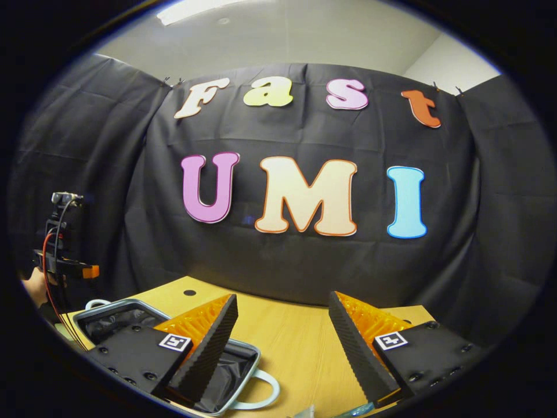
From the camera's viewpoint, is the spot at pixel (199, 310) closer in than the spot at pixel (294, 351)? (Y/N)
Y
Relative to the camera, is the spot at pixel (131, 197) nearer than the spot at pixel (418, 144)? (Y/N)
N
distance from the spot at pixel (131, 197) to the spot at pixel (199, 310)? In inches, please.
41.0 inches
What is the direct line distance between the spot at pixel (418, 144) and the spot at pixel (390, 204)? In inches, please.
13.8 inches
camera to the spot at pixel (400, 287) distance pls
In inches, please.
22.8 inches
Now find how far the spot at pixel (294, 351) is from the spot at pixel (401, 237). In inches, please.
22.9 inches
